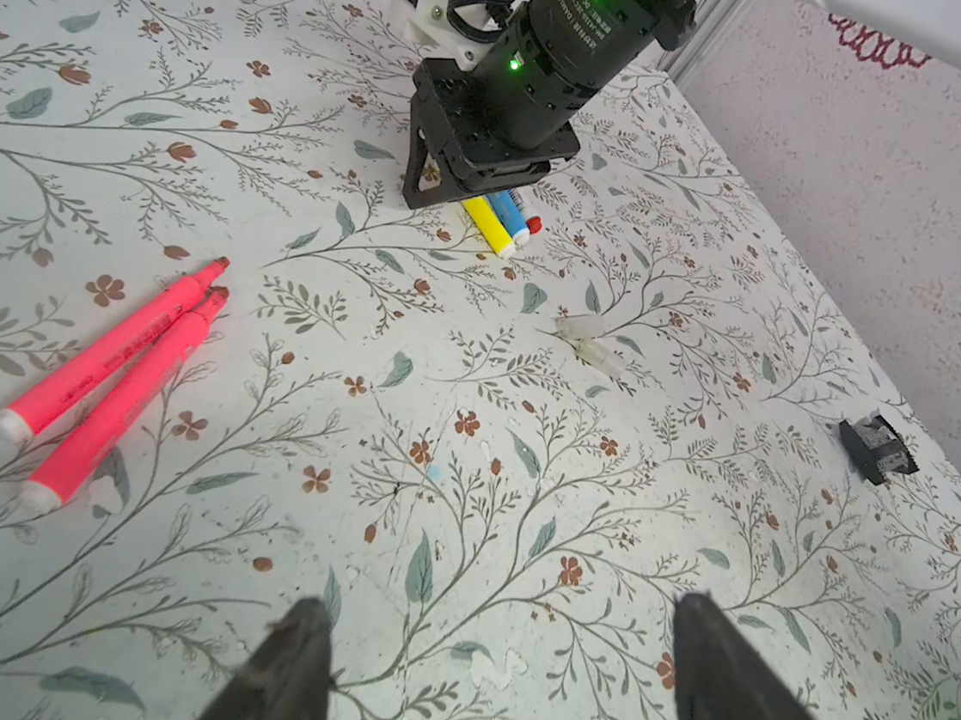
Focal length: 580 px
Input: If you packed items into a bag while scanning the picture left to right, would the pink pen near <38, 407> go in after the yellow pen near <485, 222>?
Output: no
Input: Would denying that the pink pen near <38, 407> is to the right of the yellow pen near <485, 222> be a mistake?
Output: no
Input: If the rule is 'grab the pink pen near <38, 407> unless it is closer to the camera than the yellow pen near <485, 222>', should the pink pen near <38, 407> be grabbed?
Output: no
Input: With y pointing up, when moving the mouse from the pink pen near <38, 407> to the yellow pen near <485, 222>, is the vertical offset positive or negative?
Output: positive
